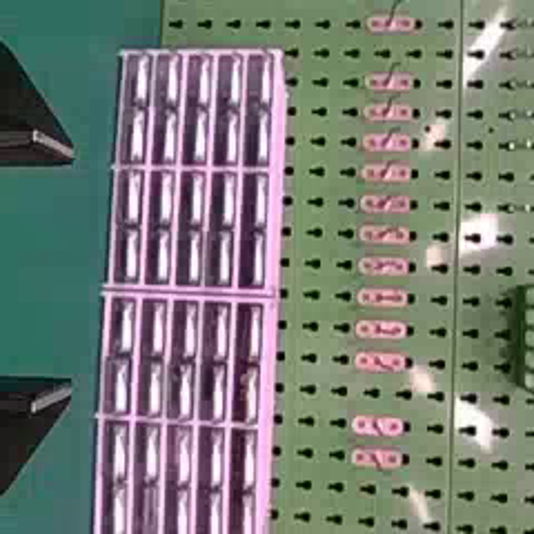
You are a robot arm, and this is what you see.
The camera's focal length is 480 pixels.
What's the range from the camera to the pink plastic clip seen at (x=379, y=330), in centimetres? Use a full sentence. The distance between the lens and the pink plastic clip seen at (x=379, y=330) is 75.3 cm.
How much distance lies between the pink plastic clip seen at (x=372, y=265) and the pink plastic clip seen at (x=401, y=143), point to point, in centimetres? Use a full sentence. Taking depth into account, the pink plastic clip seen at (x=372, y=265) and the pink plastic clip seen at (x=401, y=143) are 20.2 cm apart.
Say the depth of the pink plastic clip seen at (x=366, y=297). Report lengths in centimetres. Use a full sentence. The camera is separated from the pink plastic clip seen at (x=366, y=297) by 75.8 cm.
